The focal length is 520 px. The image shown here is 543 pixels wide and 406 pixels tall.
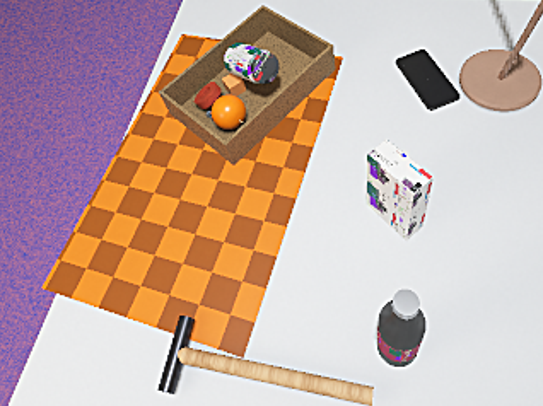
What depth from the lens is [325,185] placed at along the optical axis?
95.9 cm

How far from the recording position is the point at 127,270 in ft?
3.094

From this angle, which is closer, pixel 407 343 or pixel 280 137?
pixel 407 343

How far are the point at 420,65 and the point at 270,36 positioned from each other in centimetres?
33.5

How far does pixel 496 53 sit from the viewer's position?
100.6cm

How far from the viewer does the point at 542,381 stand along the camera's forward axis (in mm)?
776

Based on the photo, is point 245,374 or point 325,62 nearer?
point 245,374

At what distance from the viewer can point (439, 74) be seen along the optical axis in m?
1.017

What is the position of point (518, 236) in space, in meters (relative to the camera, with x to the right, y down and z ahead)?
(0.399, 0.051, 0.866)

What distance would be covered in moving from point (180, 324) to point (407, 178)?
421 mm

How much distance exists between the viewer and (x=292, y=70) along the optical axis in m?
1.081

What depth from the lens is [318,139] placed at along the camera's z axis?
100.4 centimetres

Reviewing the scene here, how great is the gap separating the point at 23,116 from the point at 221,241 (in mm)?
1589

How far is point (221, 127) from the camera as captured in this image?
3.305 feet

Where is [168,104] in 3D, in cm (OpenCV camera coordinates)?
(-20.9, -19.9, 103.6)

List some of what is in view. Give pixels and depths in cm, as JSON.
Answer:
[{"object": "bottle", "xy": [400, 328], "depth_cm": 66.3}, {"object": "jar", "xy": [251, 63], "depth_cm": 96.2}, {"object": "phone", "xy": [427, 79], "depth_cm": 101.6}, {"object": "hammer", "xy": [251, 371], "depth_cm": 81.4}]

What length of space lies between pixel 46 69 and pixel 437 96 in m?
1.860
